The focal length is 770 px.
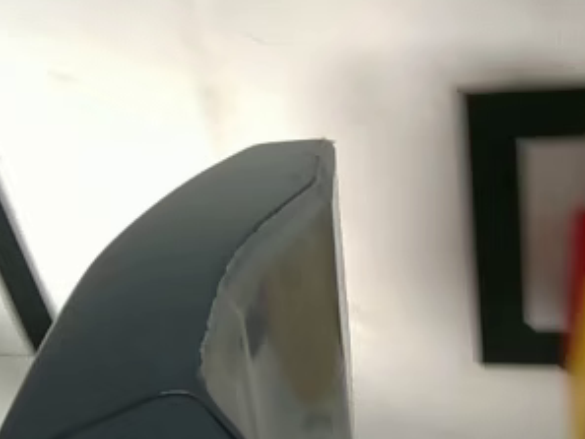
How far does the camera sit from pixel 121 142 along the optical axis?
0.266 metres

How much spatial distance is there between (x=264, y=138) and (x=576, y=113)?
9.6cm

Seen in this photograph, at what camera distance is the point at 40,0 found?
9.67 inches

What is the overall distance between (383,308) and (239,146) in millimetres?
77

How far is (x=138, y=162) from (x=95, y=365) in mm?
193

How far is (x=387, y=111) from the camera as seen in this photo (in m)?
0.234

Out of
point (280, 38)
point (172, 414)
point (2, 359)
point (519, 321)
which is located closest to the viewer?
point (172, 414)

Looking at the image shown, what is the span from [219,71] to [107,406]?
0.584ft

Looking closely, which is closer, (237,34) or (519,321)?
(237,34)

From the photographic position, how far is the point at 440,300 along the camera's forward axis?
265mm

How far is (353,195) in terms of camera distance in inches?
9.93

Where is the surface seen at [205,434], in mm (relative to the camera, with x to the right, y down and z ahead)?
(-8, 20, 71)

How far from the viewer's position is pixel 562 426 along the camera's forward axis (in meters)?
0.280

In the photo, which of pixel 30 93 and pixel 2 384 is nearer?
pixel 30 93

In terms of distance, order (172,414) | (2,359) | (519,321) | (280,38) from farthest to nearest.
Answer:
(2,359)
(519,321)
(280,38)
(172,414)

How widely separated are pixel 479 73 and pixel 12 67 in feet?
0.504

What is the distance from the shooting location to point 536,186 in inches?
9.18

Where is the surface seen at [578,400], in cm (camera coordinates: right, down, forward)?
(7.5, 4.8, 19.9)

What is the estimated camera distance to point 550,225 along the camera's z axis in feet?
0.784

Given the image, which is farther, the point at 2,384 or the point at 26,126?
the point at 2,384

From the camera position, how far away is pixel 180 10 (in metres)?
0.235

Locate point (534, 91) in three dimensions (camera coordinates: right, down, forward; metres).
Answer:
(0.070, -0.037, 0.218)

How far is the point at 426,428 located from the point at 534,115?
0.137 metres
